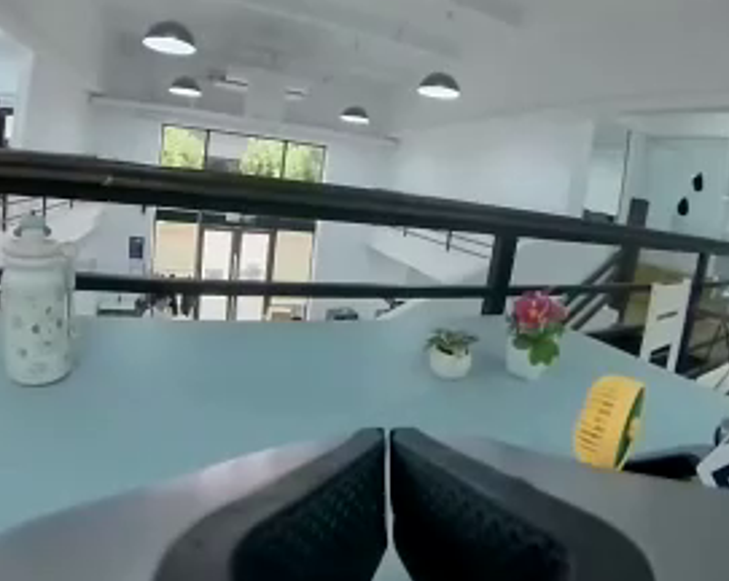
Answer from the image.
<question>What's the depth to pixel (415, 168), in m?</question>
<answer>Approx. 6.71 metres</answer>
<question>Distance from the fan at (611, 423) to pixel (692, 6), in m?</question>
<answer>Approx. 4.69 metres</answer>
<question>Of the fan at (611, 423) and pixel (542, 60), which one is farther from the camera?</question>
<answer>Pixel (542, 60)</answer>
